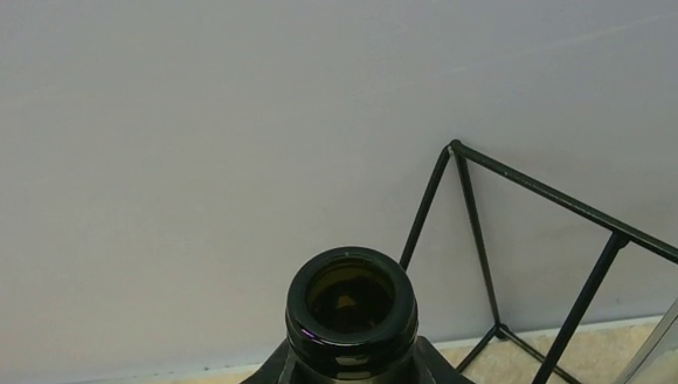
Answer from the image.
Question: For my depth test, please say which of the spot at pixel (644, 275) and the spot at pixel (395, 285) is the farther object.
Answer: the spot at pixel (644, 275)

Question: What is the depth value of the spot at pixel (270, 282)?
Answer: around 13.4 inches

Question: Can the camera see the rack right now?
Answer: yes

